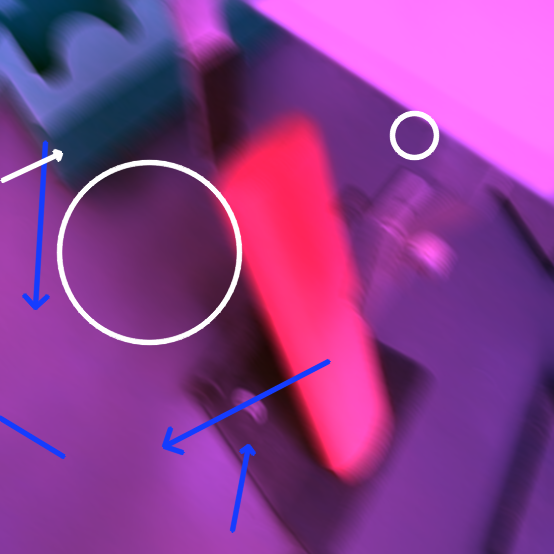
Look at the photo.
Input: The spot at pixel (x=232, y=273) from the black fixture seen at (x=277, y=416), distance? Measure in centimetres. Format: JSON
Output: {"estimate_cm": 8}
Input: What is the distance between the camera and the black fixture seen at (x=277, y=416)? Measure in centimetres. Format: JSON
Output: {"estimate_cm": 22}
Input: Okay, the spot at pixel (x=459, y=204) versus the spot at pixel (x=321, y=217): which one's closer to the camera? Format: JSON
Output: {"estimate": "spot at pixel (x=459, y=204)"}
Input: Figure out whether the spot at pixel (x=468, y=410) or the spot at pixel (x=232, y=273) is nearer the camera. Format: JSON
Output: {"estimate": "spot at pixel (x=232, y=273)"}
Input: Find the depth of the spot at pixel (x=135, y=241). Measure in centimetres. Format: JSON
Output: {"estimate_cm": 22}
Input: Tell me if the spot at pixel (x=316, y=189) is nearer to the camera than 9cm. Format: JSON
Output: {"estimate": false}
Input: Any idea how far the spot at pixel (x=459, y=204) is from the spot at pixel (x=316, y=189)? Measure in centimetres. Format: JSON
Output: {"estimate_cm": 6}
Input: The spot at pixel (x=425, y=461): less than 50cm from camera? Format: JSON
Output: {"estimate": true}
